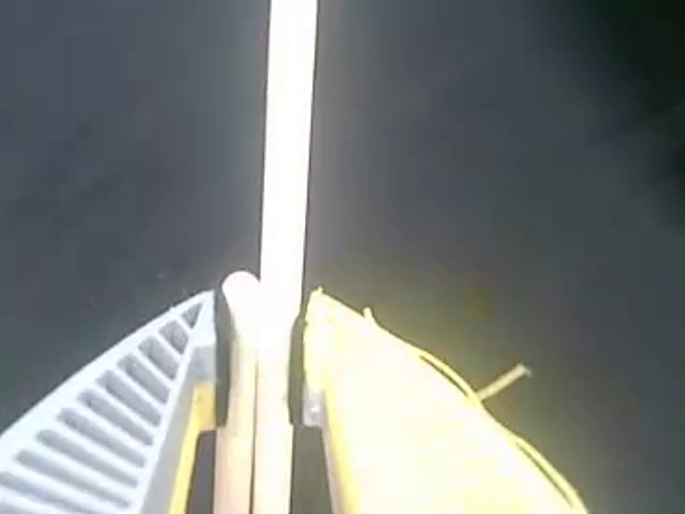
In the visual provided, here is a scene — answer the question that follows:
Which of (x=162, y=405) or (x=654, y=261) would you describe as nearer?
(x=162, y=405)

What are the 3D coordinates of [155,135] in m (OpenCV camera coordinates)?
(-0.081, -0.053, 0.361)

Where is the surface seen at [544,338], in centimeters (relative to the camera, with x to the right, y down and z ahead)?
(10.2, 4.0, 42.7)

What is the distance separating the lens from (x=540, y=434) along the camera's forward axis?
1.365ft

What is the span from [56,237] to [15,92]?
62 mm

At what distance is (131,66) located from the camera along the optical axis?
363 millimetres

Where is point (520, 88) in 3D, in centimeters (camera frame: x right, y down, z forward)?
(9.7, -9.2, 45.2)

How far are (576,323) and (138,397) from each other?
36.0 centimetres

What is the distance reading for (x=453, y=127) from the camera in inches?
16.96

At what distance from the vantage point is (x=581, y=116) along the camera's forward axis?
463mm

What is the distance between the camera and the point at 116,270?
0.340 m

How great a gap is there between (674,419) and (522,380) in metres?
0.096

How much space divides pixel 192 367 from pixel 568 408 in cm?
34.2

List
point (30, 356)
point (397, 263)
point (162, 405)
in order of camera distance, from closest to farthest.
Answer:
point (162, 405), point (30, 356), point (397, 263)

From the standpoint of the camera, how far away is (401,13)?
1.412ft

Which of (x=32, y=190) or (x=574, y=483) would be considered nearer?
(x=32, y=190)

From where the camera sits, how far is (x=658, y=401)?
0.449 m

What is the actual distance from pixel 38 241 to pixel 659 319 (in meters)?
0.320

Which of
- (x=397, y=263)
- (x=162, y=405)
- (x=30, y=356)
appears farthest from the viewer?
(x=397, y=263)

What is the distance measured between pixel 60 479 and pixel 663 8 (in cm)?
71.6

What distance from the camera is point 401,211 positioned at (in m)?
0.407

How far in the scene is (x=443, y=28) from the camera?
0.440 meters
